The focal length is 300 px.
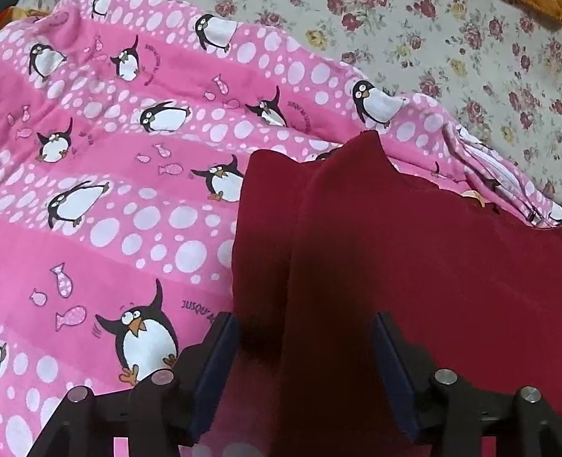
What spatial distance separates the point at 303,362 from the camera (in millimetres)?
118

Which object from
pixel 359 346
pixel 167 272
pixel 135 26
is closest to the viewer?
pixel 359 346

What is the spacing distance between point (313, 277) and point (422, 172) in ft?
0.737

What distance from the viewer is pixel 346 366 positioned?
4.62 inches

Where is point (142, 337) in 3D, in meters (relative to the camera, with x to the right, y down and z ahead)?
(-0.074, 0.056, 0.141)

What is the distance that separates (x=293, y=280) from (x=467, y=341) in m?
0.105

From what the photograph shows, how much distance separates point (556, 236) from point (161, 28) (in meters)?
0.521

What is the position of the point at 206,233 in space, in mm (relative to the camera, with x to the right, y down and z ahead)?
(-49, 3, 196)

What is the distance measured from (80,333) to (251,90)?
0.910ft

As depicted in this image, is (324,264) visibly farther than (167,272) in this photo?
No

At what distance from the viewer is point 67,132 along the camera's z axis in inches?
9.73

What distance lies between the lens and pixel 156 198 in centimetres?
20.8

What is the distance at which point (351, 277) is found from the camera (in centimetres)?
14.3

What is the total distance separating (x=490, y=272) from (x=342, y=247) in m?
0.121

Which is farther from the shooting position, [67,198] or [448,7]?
[448,7]

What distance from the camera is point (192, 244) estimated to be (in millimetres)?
187

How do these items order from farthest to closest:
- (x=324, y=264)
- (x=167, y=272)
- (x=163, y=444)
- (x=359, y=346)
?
(x=167, y=272) → (x=324, y=264) → (x=359, y=346) → (x=163, y=444)

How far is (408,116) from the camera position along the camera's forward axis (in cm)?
27.6

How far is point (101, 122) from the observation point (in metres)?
0.269

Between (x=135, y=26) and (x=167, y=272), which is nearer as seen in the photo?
(x=167, y=272)

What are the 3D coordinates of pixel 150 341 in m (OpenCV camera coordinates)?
(-0.069, 0.058, 0.140)

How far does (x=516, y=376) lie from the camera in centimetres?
12.3

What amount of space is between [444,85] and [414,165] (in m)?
0.109
